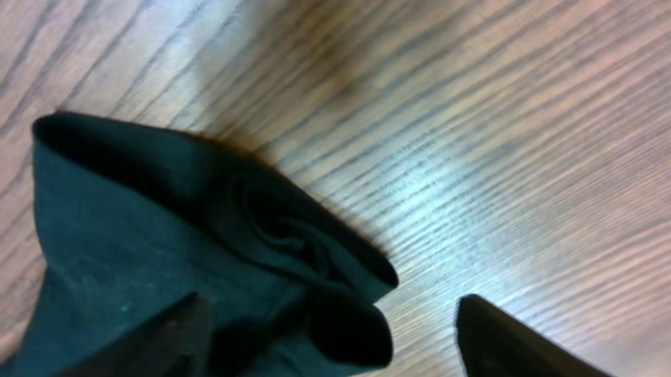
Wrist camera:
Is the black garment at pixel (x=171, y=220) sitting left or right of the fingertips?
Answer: left
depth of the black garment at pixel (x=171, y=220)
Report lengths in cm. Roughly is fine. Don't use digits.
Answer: fifteen centimetres
